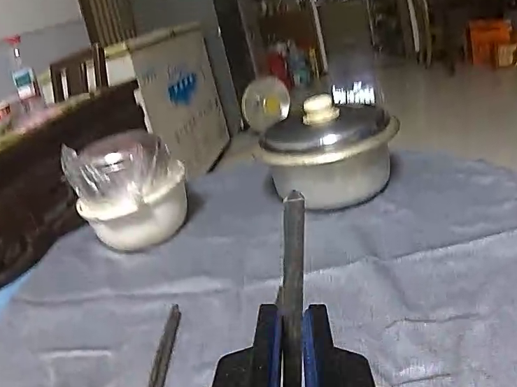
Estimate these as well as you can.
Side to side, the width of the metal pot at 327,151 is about 18.8 cm.
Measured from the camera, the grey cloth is 39.5 cm away.
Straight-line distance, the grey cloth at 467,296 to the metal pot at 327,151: 25.8 cm.
